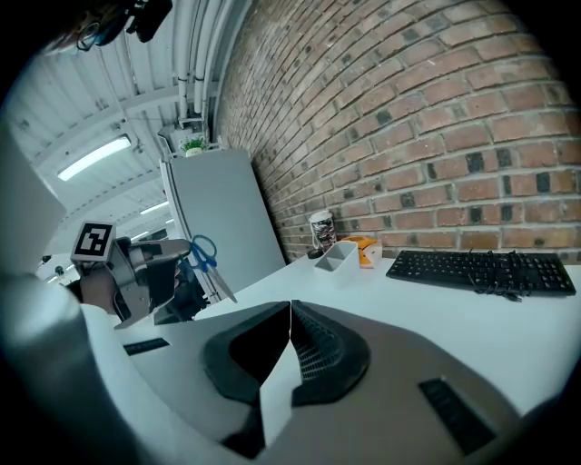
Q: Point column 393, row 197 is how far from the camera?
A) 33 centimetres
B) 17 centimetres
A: A
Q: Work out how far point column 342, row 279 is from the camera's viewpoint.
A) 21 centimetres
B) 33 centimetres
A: B
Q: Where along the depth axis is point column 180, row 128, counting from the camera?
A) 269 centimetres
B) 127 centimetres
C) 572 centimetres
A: B
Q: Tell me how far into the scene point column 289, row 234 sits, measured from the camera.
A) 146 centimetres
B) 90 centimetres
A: B
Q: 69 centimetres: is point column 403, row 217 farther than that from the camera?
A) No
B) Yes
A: A
